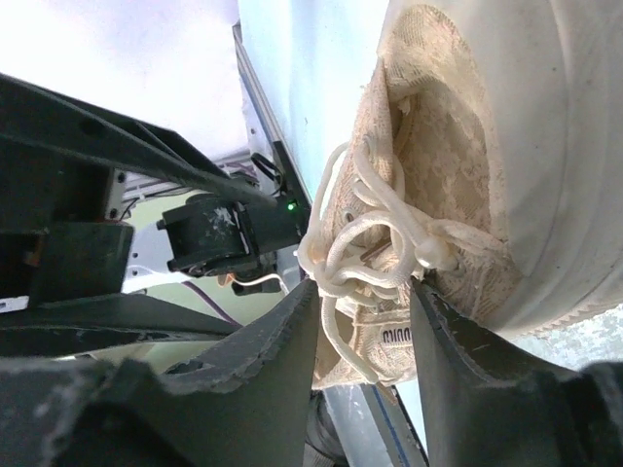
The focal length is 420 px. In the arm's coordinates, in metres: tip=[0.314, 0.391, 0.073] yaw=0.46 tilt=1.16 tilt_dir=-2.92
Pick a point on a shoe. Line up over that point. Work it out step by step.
Shoe: at (564, 128)
Spot straight below the gripper: (367, 283)
Error right in the image ~ 0.042 m
Error up in the image ~ 0.071 m
Image right, in the arm's axes = (cos(yaw), sin(yaw)) = (cos(0.46), sin(0.46)) = (0.896, 0.444)
Image up, in the arm's axes = (-sin(yaw), cos(yaw)) = (-0.444, 0.896)
Move = error right * image right + error up * image up = 0.042 * (0.896, 0.444) + 0.071 * (-0.444, 0.896) = (0.006, 0.082) m
Goal = tip + move = (0.314, 0.391) + (0.006, 0.082) = (0.320, 0.473) m
Length of the move = sqrt(0.006**2 + 0.082**2) = 0.082 m
Lined up to begin with (within 0.02 m)? 0.082 >= 0.02, so no
